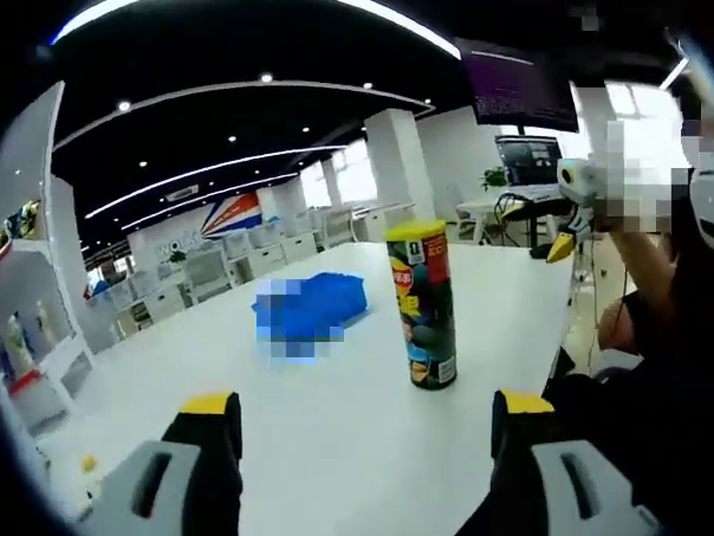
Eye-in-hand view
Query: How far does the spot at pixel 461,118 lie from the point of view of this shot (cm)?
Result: 408.2cm
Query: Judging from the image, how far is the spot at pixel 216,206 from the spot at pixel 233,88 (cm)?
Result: 447.4cm
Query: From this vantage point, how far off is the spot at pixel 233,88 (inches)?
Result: 83.3in
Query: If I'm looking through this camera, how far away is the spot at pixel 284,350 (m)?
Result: 0.474m
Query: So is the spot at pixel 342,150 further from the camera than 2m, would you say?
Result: yes
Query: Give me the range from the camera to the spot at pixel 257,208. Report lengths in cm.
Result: 632.2cm
